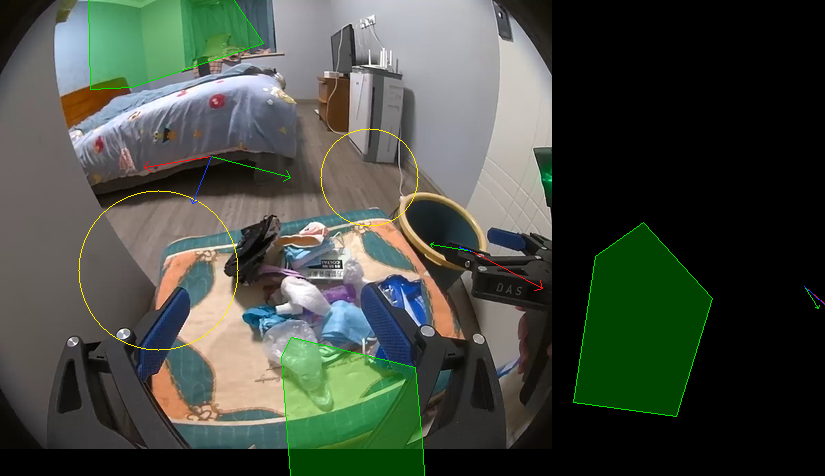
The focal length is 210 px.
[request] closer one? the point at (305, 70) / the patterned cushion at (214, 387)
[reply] patterned cushion at (214, 387)
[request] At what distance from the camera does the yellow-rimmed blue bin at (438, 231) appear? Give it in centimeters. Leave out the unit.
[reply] 50
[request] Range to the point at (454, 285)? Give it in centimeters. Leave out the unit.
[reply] 53
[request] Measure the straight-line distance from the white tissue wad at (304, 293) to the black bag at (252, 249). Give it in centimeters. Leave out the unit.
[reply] 12
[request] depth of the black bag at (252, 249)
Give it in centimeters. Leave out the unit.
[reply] 34
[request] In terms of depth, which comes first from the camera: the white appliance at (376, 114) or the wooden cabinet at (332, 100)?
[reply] white appliance
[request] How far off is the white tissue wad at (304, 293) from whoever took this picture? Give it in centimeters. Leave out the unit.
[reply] 27
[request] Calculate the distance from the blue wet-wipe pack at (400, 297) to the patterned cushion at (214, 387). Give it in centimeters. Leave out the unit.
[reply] 30
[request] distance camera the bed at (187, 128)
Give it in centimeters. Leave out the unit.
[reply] 87
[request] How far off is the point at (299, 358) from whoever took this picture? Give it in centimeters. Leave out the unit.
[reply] 22
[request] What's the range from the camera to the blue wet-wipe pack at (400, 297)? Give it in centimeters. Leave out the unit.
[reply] 26
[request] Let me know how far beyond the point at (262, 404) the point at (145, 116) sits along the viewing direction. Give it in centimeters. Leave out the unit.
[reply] 64
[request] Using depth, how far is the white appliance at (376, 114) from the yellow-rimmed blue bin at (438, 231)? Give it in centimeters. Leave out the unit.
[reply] 84
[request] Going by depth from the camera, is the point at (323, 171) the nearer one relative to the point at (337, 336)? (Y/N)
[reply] N
